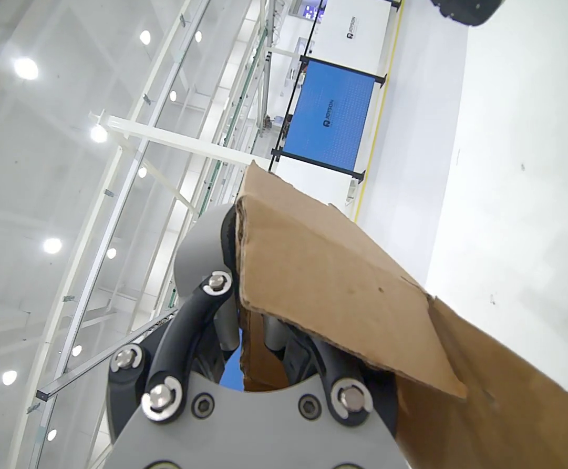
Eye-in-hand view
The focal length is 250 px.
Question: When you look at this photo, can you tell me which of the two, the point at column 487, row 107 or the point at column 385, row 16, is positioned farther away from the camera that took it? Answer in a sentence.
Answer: Of the point at column 487, row 107 and the point at column 385, row 16, the one with the larger depth is the point at column 385, row 16.

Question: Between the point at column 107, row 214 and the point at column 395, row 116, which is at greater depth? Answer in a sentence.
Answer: For the point at column 107, row 214 versus the point at column 395, row 116, the deeper object is the point at column 107, row 214.

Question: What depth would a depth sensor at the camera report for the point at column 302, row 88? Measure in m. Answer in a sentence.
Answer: Relative to the camera, the point at column 302, row 88 sits at a depth of 3.26 m.

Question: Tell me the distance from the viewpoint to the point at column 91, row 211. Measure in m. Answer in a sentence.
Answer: The estimated depth of the point at column 91, row 211 from the camera is 3.85 m.

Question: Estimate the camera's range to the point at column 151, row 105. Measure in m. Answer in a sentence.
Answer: Relative to the camera, the point at column 151, row 105 sits at a depth of 4.14 m.

